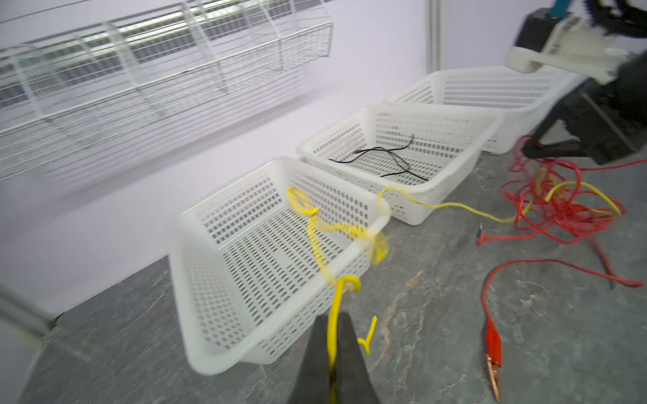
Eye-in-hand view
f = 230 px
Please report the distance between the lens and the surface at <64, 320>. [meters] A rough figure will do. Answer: About 0.46 meters.
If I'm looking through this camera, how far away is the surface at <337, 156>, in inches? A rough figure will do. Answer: About 24 inches.
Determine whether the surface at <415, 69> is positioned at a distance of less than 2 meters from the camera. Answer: Yes.
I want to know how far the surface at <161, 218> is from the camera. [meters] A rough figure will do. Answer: About 0.53 meters.
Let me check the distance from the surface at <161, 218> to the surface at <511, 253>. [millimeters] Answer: About 681 millimeters.
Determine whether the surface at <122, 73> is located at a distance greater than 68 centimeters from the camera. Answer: No.
